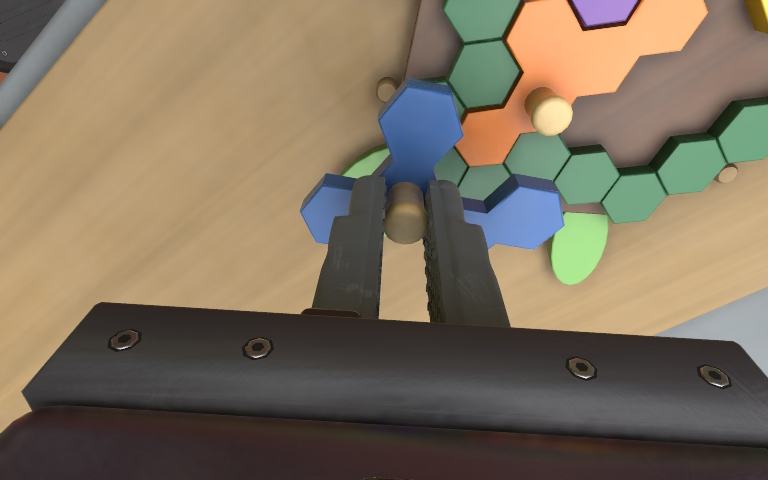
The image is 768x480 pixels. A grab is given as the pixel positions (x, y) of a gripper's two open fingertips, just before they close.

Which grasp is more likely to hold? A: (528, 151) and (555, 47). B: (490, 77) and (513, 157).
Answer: A

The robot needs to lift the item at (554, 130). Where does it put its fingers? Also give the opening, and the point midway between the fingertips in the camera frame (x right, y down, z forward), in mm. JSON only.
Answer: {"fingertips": [[503, 133], [581, 70]], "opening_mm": 37, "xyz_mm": [63, -55, 184]}

